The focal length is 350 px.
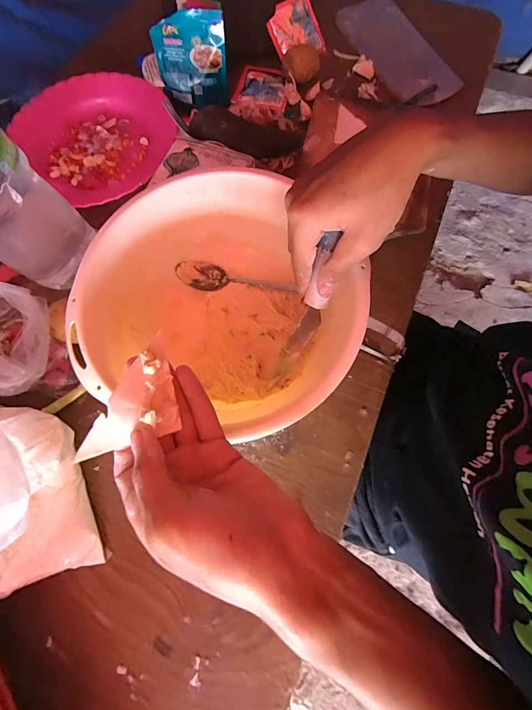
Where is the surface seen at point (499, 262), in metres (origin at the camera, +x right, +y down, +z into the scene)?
(0.836, -0.349, 1.182)

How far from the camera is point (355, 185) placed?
8.14 inches

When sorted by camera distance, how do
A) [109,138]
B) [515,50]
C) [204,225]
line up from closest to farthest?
[204,225]
[109,138]
[515,50]

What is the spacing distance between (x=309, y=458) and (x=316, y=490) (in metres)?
0.027

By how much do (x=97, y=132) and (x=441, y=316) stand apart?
110.1 cm

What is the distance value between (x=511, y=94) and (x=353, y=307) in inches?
61.91

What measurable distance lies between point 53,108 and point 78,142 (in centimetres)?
6.5

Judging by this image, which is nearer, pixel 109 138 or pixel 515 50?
pixel 109 138

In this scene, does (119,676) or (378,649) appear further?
(119,676)

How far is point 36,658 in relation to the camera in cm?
34.3

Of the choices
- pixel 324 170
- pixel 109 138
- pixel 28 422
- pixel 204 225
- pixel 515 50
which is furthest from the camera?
pixel 515 50

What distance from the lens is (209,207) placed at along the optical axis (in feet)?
1.131

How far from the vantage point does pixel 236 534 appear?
193 mm

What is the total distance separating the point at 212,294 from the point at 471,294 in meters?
1.102

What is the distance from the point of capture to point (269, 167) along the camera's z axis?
41.7 centimetres

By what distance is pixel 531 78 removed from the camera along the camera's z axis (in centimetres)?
117.3

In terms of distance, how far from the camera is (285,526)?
0.211 m

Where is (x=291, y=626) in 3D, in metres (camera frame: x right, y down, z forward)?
(0.013, 0.122, 0.194)

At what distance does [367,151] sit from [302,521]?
22.9 centimetres

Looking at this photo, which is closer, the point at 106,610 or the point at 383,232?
the point at 383,232

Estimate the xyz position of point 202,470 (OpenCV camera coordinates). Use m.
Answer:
(-0.038, 0.065, 0.236)

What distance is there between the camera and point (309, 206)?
0.723 ft

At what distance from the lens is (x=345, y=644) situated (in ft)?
0.687
